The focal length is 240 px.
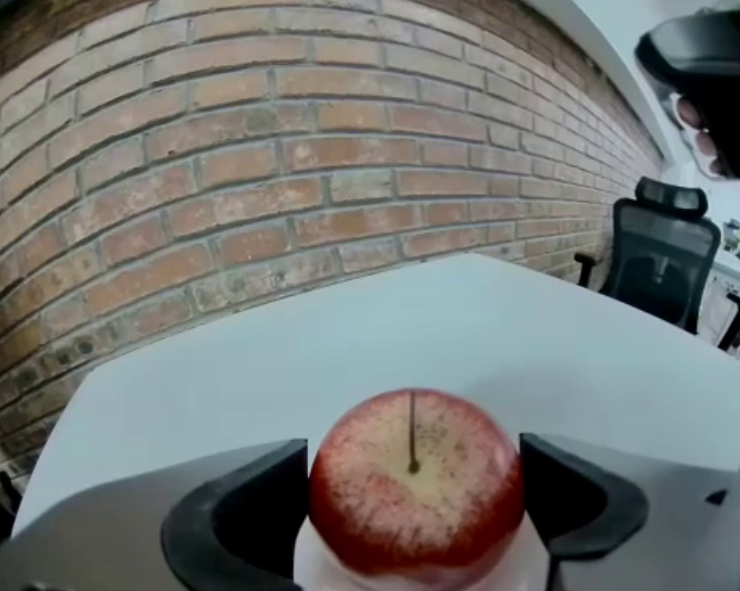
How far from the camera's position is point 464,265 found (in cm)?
43.9

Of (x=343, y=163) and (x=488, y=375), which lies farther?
(x=343, y=163)

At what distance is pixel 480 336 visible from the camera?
0.751 feet

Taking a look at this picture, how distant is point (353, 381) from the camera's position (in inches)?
8.01

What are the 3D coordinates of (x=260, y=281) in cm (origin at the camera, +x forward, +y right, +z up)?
(37.6, -17.0, 2.5)

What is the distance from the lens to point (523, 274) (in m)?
0.364

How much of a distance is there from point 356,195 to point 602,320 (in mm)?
403

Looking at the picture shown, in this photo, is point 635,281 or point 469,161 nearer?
point 469,161

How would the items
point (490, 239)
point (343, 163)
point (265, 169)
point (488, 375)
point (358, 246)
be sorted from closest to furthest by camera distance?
point (488, 375) < point (265, 169) < point (343, 163) < point (358, 246) < point (490, 239)

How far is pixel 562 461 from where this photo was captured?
52 millimetres

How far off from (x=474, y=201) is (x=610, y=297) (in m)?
0.833

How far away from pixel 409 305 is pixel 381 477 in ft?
0.857

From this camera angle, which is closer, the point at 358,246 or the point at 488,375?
the point at 488,375

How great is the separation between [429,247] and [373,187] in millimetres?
163

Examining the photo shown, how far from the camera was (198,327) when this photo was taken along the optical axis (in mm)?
350

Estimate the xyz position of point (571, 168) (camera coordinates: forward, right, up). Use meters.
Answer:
(0.583, 0.626, 0.452)

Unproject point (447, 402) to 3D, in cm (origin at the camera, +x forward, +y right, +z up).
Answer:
(8.4, 2.9, -4.2)

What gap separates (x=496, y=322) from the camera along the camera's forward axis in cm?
24.8

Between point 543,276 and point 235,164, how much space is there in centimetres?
50.5

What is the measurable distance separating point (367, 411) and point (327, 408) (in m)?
0.107

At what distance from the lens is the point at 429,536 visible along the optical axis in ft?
0.164

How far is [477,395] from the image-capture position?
0.533ft

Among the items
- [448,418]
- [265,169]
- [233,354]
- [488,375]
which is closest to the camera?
[448,418]
